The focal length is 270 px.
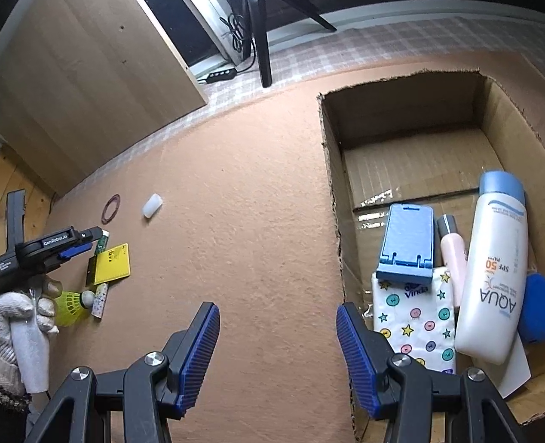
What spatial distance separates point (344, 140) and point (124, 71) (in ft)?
1.29

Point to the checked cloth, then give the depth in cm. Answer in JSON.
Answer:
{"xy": [405, 44], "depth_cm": 30.5}

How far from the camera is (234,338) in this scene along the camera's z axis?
0.21m

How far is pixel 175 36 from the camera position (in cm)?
42.6

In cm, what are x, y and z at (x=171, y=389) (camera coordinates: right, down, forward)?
(-3.1, 5.0, 6.3)

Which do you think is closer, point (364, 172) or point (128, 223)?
point (364, 172)

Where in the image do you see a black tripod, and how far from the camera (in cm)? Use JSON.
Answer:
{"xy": [263, 23], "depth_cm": 31.4}

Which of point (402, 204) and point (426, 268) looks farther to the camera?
point (402, 204)

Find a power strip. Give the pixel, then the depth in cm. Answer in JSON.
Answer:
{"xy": [222, 75], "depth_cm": 43.4}

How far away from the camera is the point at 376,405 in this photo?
0.189 ft

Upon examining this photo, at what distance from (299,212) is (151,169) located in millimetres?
280

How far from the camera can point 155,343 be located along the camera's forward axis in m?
0.24

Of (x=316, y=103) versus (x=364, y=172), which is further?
(x=316, y=103)

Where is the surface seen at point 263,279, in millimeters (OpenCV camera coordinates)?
(-8, 51, 227)

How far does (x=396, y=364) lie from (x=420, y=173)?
18.1 centimetres

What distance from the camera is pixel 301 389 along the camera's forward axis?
17.1cm

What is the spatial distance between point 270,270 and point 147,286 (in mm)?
162

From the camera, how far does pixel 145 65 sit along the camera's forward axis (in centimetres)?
35.0

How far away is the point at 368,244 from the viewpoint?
7.74 inches

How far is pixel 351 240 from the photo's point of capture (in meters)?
0.18
